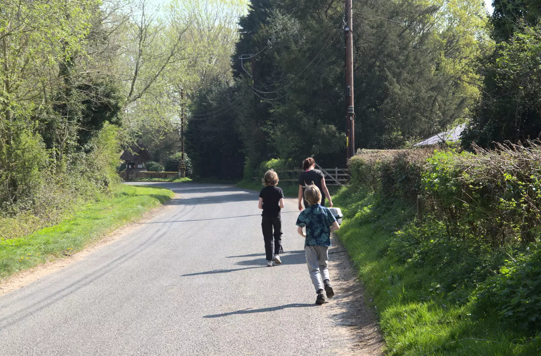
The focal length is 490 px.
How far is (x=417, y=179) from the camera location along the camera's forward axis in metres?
9.45

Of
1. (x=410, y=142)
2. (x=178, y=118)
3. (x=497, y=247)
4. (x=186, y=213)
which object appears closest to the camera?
(x=497, y=247)

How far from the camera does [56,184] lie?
1862 centimetres

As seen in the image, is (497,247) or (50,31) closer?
(497,247)

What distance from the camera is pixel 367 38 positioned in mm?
30516

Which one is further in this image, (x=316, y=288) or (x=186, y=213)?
(x=186, y=213)

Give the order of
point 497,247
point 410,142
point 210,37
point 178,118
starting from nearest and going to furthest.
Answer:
point 497,247 → point 410,142 → point 178,118 → point 210,37

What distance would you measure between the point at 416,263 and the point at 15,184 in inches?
542

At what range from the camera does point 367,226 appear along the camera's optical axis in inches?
466

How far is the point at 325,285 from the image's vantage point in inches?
271

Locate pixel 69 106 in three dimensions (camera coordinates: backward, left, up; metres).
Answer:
(-20.31, 8.29, 2.95)

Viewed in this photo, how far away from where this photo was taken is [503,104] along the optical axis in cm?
1326

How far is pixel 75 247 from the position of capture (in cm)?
1192

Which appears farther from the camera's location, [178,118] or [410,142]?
[178,118]

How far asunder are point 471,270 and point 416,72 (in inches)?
1127

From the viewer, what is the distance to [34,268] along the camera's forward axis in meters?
9.87

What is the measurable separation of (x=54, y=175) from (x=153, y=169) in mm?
59826

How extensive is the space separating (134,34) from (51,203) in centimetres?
1420

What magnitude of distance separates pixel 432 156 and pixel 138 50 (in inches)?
895

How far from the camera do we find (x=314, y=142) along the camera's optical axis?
3020 cm

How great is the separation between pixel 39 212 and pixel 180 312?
11537 millimetres

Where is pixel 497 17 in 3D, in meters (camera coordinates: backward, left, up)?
(-15.41, -7.10, 5.03)

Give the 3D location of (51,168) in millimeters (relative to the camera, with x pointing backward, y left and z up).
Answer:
(-19172, 8525, 381)
